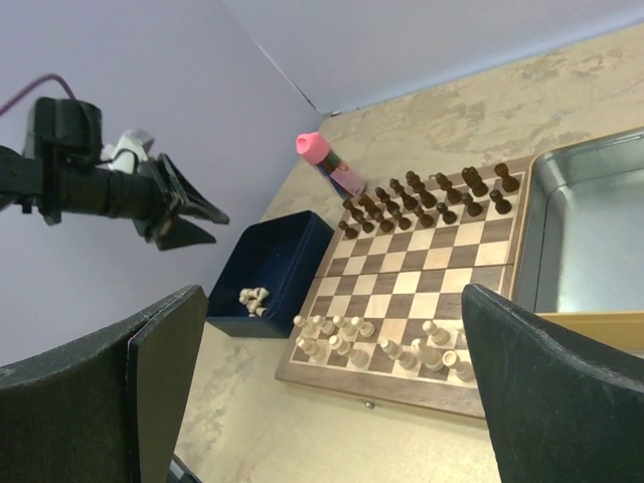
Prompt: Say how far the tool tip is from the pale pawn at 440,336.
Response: 11.0 inches.

